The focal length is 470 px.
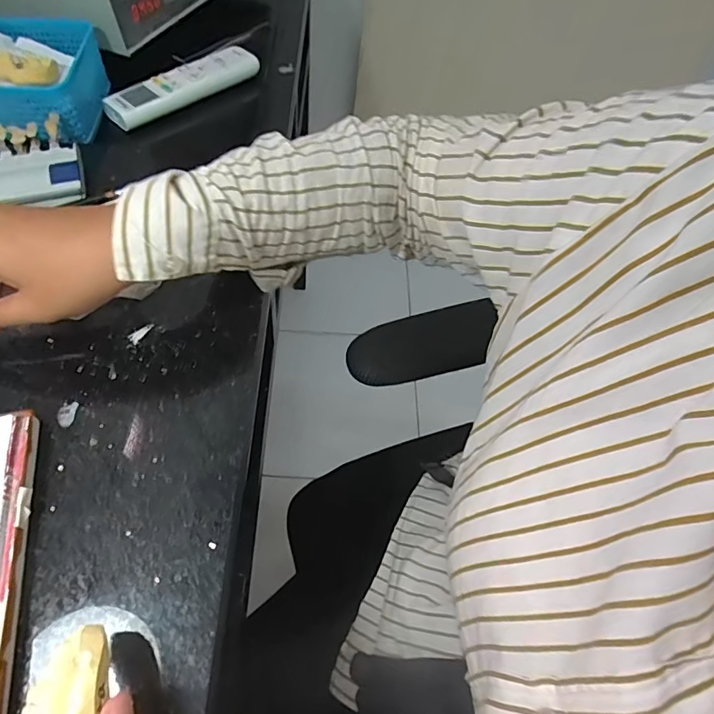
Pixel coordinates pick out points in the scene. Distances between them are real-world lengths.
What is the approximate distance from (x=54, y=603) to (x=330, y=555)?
0.38 metres

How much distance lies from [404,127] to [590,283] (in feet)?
0.59

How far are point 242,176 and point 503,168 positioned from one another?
0.14m

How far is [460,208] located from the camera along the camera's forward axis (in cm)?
27.7

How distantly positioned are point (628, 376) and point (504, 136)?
14.5 centimetres

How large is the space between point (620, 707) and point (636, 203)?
0.18m

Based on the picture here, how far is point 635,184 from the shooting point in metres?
0.19

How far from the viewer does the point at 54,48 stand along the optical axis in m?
0.45

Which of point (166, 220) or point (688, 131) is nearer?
point (688, 131)

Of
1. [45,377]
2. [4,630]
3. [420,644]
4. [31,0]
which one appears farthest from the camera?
[31,0]

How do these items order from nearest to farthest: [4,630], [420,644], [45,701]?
[45,701] < [4,630] < [420,644]

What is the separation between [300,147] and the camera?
29.1 cm

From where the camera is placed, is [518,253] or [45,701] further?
[518,253]

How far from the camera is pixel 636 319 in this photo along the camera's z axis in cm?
18.4

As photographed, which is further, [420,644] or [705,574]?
[420,644]

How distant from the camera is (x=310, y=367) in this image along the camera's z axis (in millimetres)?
1311

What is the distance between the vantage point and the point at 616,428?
0.20 metres

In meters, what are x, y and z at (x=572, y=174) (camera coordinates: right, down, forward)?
(0.093, -0.080, 0.217)

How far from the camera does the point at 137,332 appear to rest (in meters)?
0.31

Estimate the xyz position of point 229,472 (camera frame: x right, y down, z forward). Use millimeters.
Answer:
(-75, 67, 267)

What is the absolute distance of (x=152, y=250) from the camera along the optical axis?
24.7 centimetres

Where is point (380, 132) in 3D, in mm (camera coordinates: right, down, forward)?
(13, -146, 311)

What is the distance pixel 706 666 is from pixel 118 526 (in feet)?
0.84
